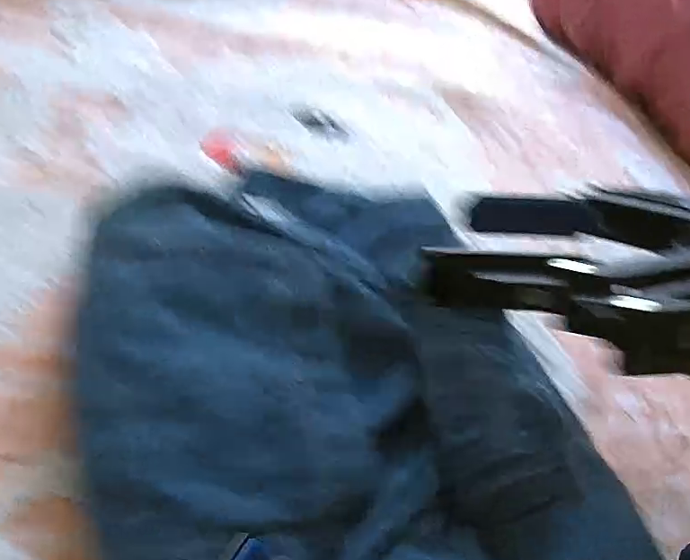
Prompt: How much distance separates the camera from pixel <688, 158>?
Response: 65.8 centimetres

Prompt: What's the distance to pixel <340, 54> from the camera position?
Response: 44.4 centimetres

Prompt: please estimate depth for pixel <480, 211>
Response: 21.8 centimetres

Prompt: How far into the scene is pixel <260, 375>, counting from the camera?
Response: 15.4 centimetres

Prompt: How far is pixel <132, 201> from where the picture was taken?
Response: 17.9 centimetres

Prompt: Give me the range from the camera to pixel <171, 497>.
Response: 12.6 centimetres

